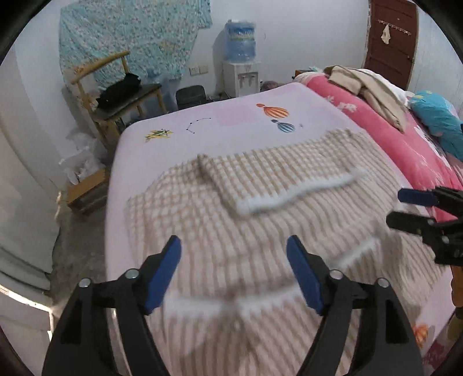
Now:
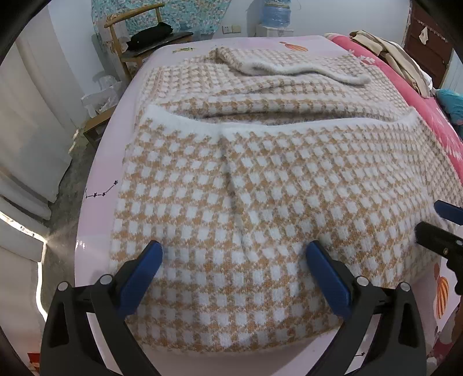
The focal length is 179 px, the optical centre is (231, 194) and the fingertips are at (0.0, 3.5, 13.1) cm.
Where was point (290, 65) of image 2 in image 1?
[285, 189]
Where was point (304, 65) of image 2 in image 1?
[299, 188]
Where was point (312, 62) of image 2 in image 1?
[306, 175]
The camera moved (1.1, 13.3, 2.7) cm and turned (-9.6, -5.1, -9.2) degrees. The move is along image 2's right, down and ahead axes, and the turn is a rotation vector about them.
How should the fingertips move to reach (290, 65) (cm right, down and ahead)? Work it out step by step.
In image 1: (285, 189)
Lens distortion: too large to triangulate
Depth ≈ 16.9 cm
Right of the camera ≈ 7.3 cm
Down from the camera ≈ -16.0 cm
From the fingertips = (right, down, depth) - fingertips = (7.3, -16.0, 16.9) - (0.0, 3.5, 13.1) = (7.3, -19.5, 3.8) cm
Between the fingers? no
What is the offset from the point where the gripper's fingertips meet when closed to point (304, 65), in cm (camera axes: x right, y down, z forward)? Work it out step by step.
In image 1: (299, 188)
Lens distortion: too large to triangulate
Depth ≈ 16.5 cm
Right of the camera ≈ 9.0 cm
Down from the camera ≈ -16.1 cm
From the fingertips = (right, down, depth) - fingertips = (9.0, -16.1, 16.5) - (0.0, 3.5, 13.1) = (9.0, -19.6, 3.4) cm
Between the fingers? no
